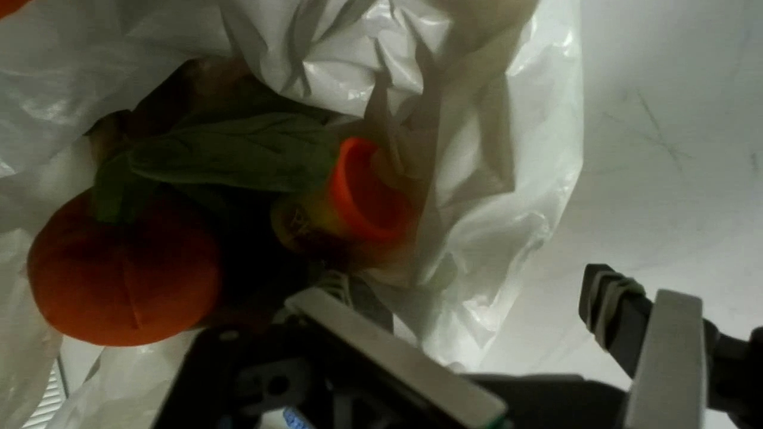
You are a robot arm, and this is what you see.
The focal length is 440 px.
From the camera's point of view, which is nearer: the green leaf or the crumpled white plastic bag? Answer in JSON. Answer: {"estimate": "crumpled white plastic bag"}
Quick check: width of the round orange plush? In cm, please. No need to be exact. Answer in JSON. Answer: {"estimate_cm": 5}
